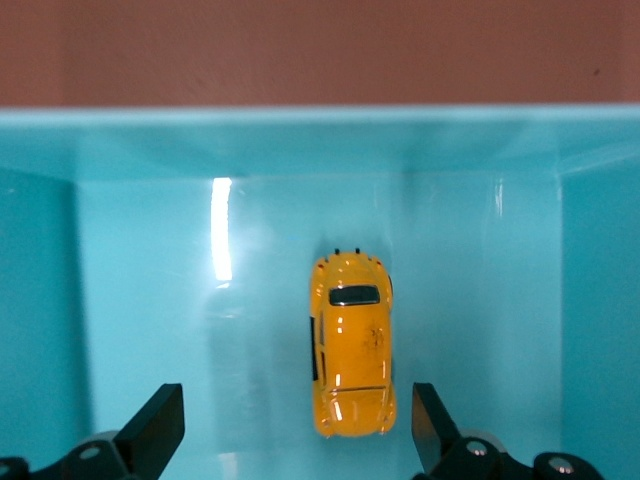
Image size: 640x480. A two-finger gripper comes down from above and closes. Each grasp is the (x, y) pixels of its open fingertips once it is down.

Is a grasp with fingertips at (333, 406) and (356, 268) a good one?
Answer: No

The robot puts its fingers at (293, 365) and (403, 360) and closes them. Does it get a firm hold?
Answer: Yes

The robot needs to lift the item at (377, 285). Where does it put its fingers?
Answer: [[292, 336], [398, 330]]

